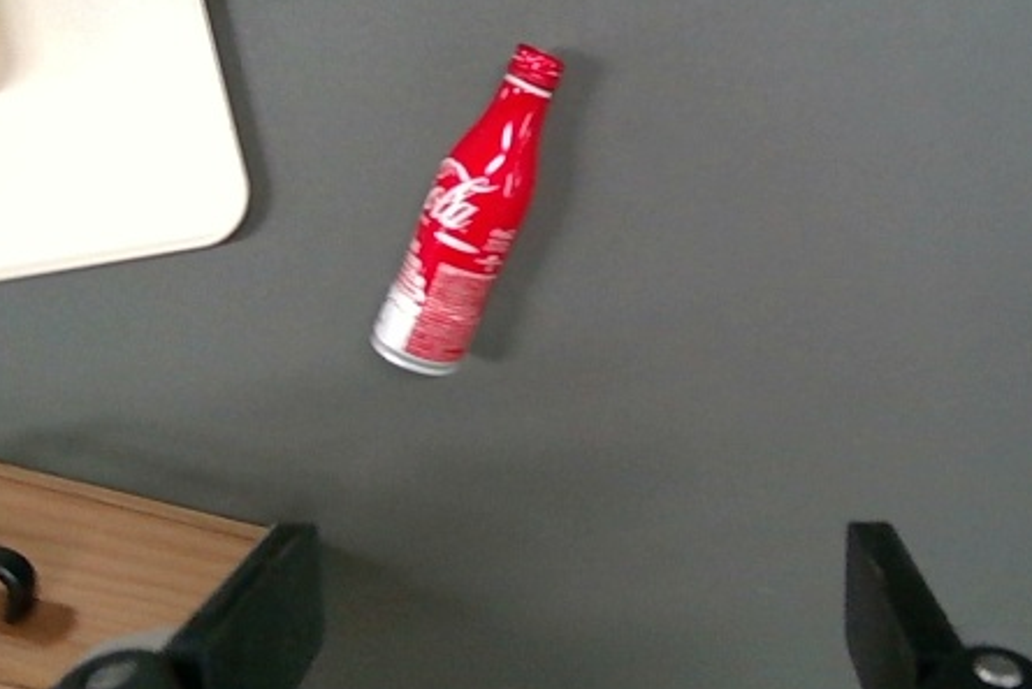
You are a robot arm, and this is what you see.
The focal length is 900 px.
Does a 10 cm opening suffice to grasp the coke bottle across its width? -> yes
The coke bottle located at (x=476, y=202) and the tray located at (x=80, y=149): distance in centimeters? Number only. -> 25.3
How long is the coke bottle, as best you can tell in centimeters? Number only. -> 18.7
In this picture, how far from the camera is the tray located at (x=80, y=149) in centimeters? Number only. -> 52.4
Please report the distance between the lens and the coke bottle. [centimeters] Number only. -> 47.0
